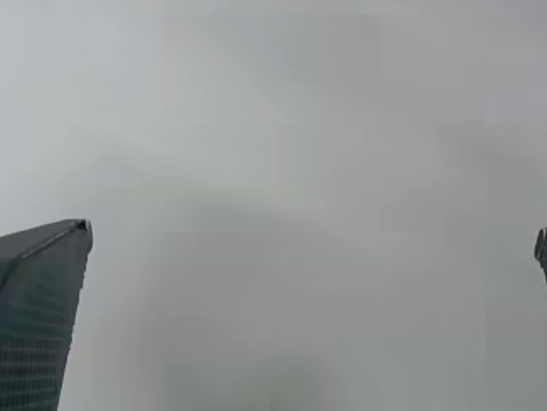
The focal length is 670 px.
distance camera to the point at (256, 389) ... 11.5 centimetres
closer: the point at (312, 400) or the point at (49, 265) ... the point at (49, 265)
straight-line distance the point at (312, 400) to the point at (256, 389) ... 1.0 centimetres
the point at (86, 229) camera depth ... 10.0 centimetres
